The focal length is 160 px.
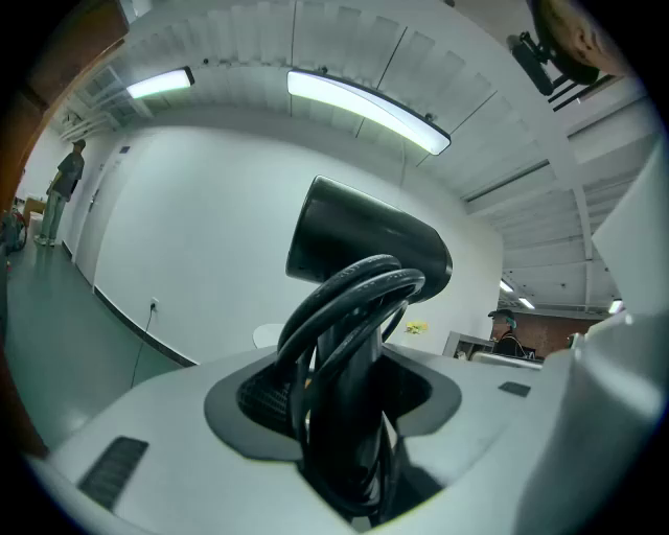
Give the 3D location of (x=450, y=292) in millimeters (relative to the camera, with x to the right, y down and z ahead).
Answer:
(1190, 254, 1392)

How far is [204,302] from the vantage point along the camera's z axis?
1005 mm

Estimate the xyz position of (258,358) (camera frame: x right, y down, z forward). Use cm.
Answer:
(-4.3, 5.3, 7.8)

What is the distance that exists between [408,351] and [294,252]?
9.8 cm

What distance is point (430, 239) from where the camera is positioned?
109mm

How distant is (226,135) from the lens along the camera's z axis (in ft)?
3.691

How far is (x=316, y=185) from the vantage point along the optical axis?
0.100 meters

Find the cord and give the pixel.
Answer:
(345, 303)

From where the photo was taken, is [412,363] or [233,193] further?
[233,193]

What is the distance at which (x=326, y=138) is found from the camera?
4.249 feet

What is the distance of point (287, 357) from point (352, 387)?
4.2cm

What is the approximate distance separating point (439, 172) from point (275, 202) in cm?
175.9

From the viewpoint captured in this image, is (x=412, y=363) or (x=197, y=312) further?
(x=197, y=312)

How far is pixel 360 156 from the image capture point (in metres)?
1.337

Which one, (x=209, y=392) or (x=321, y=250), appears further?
(x=321, y=250)

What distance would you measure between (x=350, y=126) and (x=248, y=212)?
4.307ft

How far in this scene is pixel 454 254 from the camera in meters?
1.442

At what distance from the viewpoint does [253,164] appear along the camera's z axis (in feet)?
3.788
